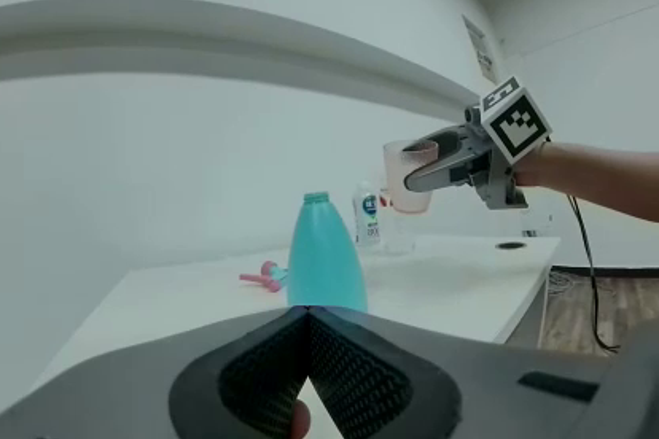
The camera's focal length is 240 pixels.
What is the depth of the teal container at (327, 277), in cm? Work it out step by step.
Actual size ≈ 5.6 cm
Edges: (290, 252), (355, 252)
Size in pixels = 355 - 290 = 65 px
Depth = focal length * actual size / size in pixels = 240 * 5.6 / 65 = 20.7 cm
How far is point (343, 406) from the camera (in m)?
0.07
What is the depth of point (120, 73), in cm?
57.1
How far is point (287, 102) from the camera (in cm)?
83.1
